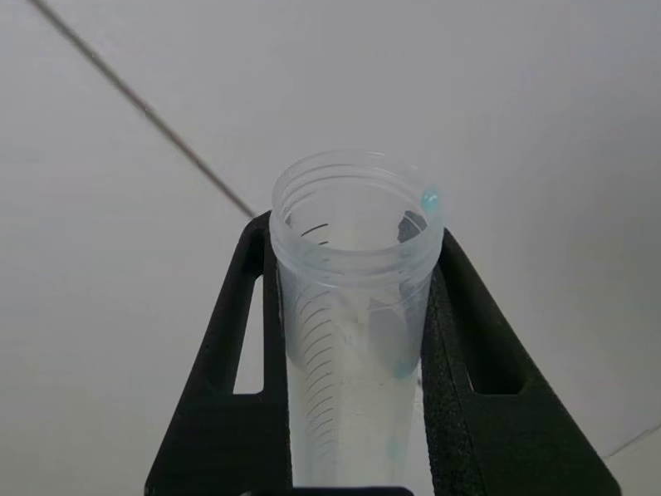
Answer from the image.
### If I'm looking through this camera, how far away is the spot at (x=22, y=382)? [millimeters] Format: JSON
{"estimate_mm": 371}

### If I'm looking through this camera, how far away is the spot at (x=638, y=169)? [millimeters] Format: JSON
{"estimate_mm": 322}

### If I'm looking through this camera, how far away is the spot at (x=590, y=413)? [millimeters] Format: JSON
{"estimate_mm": 402}

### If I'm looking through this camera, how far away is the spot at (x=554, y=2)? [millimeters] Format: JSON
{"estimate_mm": 283}

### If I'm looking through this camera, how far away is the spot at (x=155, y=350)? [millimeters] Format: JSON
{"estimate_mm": 363}

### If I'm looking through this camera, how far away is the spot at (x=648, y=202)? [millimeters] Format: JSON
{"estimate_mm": 331}

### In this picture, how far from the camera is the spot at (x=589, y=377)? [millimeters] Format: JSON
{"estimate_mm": 387}

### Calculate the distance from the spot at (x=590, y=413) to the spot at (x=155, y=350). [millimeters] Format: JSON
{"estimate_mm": 317}

